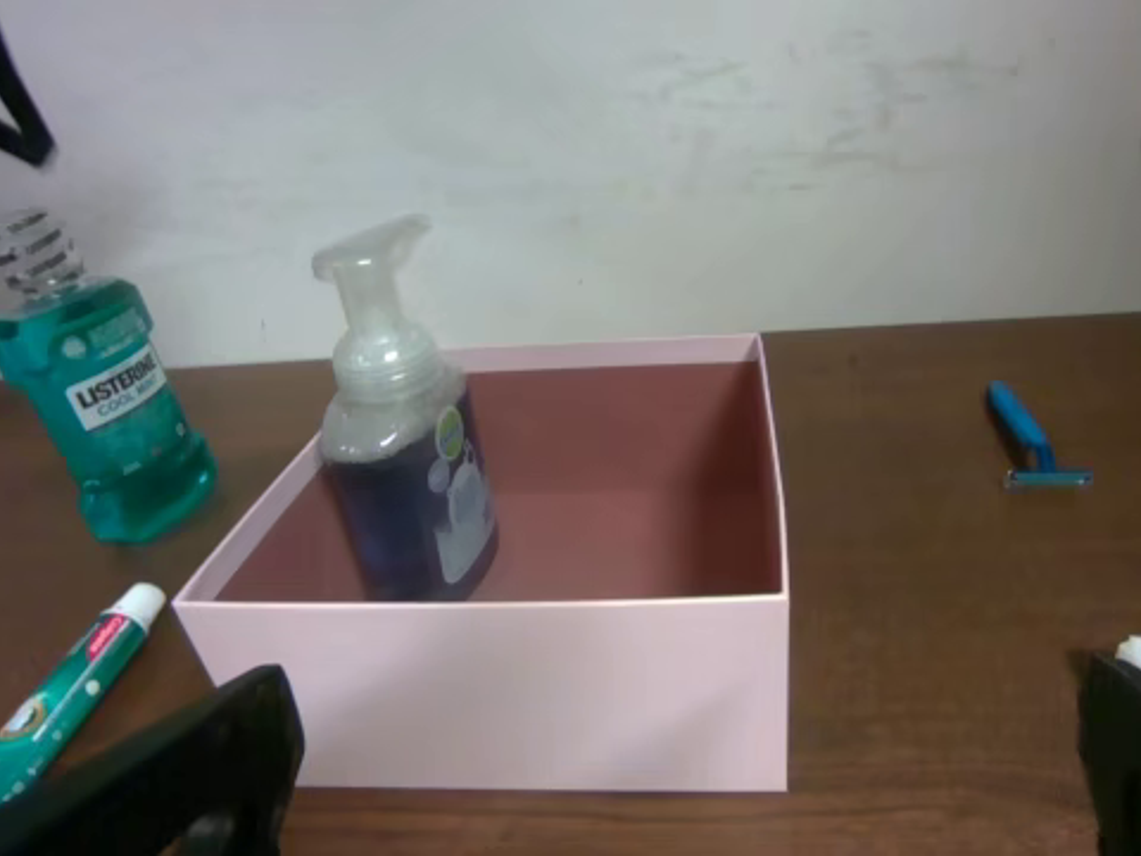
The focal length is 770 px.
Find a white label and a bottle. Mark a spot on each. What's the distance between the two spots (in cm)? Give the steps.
White label: pixel (117, 391), depth: about 40.2 cm
Bottle: pixel (70, 345), depth: about 38.2 cm
Gap across the image: about 2.4 cm
Depth gap = 40.2 - 38.2 = 2.0 cm
Total distance = sqrt(gap across the image^2 + depth gap^2) = sqrt(2.4^2 + 2.0^2) = 3.1 cm
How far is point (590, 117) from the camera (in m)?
0.548
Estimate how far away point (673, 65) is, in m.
0.529
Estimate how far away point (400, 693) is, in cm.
24.9
